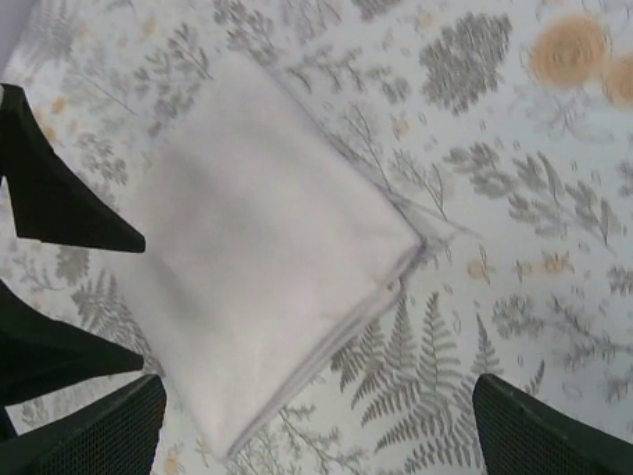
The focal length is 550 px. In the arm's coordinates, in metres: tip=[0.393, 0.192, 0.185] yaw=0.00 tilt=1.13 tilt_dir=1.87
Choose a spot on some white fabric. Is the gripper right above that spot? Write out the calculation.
White fabric: pixel (276, 250)
Spot straight below the gripper: (494, 396)
Gap right in the picture ≈ -0.149 m
Gap up in the picture ≈ 0.105 m
Picture right, in the arm's axes = (cos(yaw), sin(yaw)) = (cos(0.00), sin(0.00)) = (1.000, 0.000)
Picture up, in the arm's axes = (-sin(yaw), cos(yaw)) = (0.000, 1.000)
Move = gap right × picture right + gap up × picture up = -0.149 × (1.000, 0.000) + 0.105 × (0.000, 1.000) = (-0.149, 0.105) m
Goal = tip + move = (0.393, 0.192) + (-0.149, 0.105) = (0.244, 0.297) m
Distance to move = √((-0.149)² + 0.105²) = 0.182 m
Lined up (within 0.02 m)? 0.182 ≥ 0.02, so no
